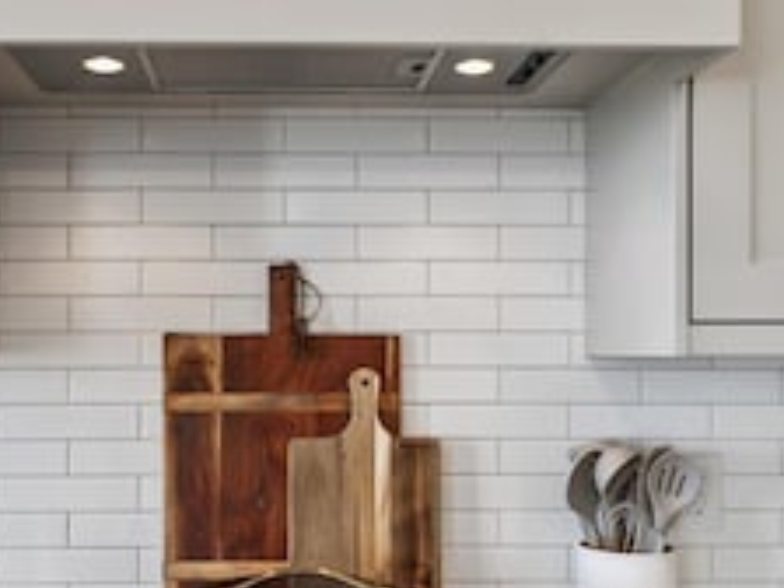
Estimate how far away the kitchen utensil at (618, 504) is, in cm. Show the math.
Opposite edges: (622, 443), (616, 551)
Actual size ≈ 16.6 cm
Size in the image = √((622 - 616)² + (551 - 443)²) = 108 px
Focal length ≈ 1100 px
Distance from the camera = focal length × actual size / size in the image = 1100 × 16.6 / 108 = 169.1 cm
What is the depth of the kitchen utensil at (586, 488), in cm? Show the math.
Opposite edges: (587, 446), (585, 544)
Actual size ≈ 15.4 cm
Size in the image = √((587 - 585)² + (544 - 446)²) = 98 px
Distance from the camera = focal length × actual size / size in the image = 1100 × 15.4 / 98 = 172.9 cm
